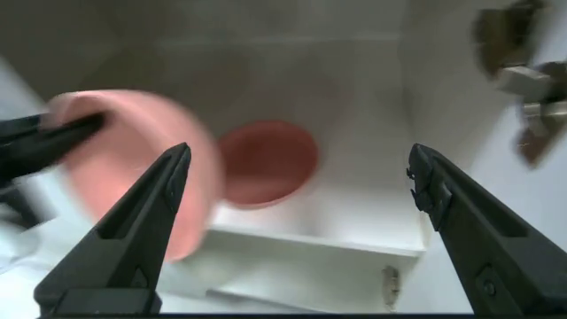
Q1. camera to the surface at [308, 149] distance pls
A) 90 cm
B) 41 cm
C) 19 cm
D) 197 cm
A1. B

Q2. What is the direct line distance between the surface at [308, 149] and the surface at [404, 22]?
A) 19 cm
B) 11 cm
C) 35 cm
D) 6 cm
A2. C

Q3. If I'm looking through this camera, how far away is the surface at [404, 22]?
A) 55 cm
B) 33 cm
A3. A

Q4. Can you tell how far the surface at [399, 180] is from the camera?
A) 37 cm
B) 20 cm
C) 11 cm
D) 6 cm
A4. A

Q5. How far off is the surface at [386, 73] from the surface at [387, 200]?
A) 26 cm
B) 12 cm
A5. A

